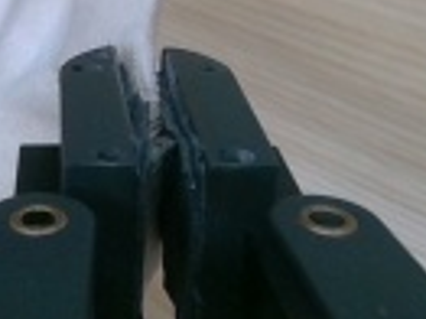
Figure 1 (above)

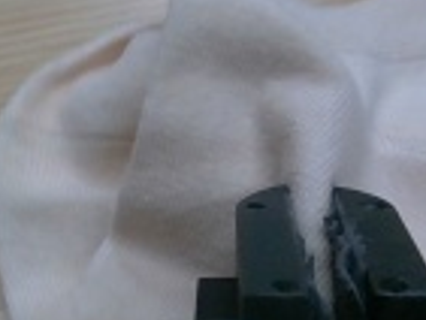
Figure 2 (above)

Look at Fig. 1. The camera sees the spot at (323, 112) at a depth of 173 millimeters.
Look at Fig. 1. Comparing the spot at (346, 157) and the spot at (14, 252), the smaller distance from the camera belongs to the spot at (14, 252).
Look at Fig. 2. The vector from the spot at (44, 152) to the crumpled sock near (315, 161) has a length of 54 millimeters.
